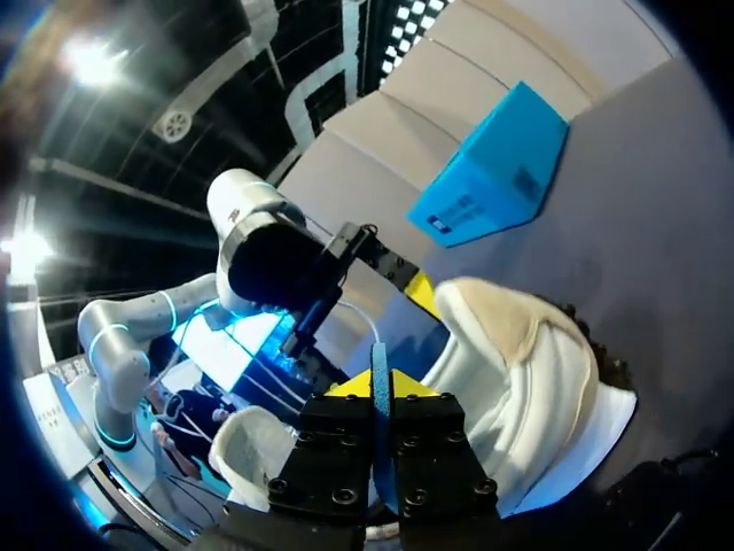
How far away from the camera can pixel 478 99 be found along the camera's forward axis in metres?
1.61

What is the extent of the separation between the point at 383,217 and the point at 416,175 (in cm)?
42.7

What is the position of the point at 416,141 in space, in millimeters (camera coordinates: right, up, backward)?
(281, 1187, -1785)

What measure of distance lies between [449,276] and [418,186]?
142.3cm

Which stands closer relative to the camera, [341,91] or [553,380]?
[553,380]

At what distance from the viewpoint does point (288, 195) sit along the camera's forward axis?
5.843 ft

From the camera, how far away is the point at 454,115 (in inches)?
69.47

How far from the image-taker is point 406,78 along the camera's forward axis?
166.9 cm

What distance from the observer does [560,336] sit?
7.2 cm

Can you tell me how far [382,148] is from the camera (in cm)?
169.1

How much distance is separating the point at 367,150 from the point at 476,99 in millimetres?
1174

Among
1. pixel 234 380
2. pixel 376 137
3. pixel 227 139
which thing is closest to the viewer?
pixel 234 380

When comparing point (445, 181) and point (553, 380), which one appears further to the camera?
point (445, 181)

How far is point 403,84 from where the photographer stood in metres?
1.71

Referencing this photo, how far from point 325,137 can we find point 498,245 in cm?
183.5

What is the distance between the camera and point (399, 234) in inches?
71.36

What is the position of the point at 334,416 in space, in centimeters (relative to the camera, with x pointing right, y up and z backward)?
(-1.6, -4.4, -7.0)

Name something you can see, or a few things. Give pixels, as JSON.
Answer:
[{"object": "insole", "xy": [379, 359]}]
